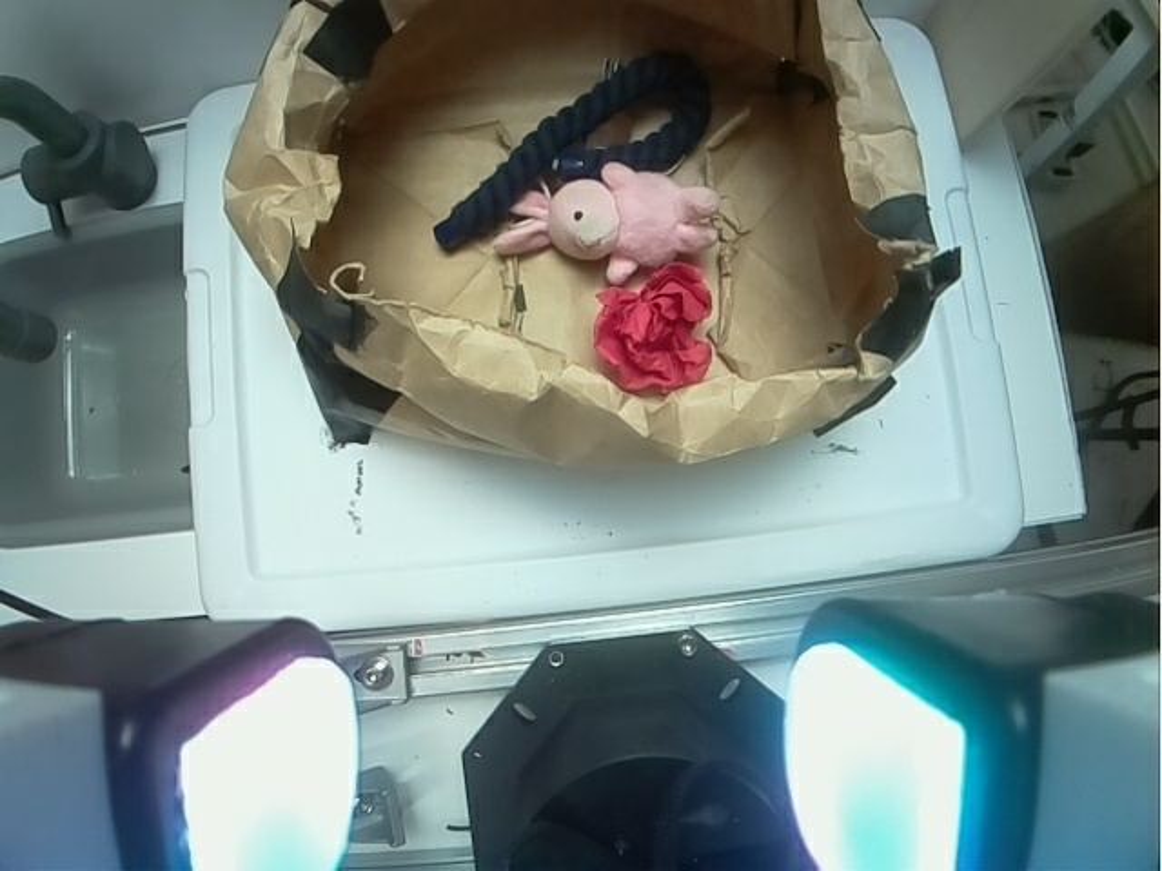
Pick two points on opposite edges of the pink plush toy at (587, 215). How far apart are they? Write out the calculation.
True size ≈ 8.7 cm
Endpoints: (524, 198), (704, 248)
Apparent size = √((704 - 524)² + (248 - 198)²) = 187 px
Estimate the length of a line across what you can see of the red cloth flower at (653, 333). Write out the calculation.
True size ≈ 5.0 cm
Endpoints: (598, 353), (709, 314)
Apparent size = √((709 - 598)² + (353 - 314)²) = 118 px
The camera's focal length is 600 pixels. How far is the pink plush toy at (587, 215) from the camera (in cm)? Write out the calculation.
Depth = focal length · true size / apparent size = 600 · 8.7 / 187 = 27.9 cm
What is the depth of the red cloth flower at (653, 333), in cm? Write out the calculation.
Depth = focal length · true size / apparent size = 600 · 5.0 / 118 = 25.4 cm
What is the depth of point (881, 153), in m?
0.194
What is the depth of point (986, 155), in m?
0.290
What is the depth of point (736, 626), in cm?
27.2
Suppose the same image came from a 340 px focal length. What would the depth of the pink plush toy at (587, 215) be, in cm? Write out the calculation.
Depth = focal length · true size / apparent size = 340 · 8.7 / 187 = 15.8 cm
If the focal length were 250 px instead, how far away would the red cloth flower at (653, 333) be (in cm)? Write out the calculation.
Depth = focal length · true size / apparent size = 250 · 5.0 / 118 = 10.6 cm
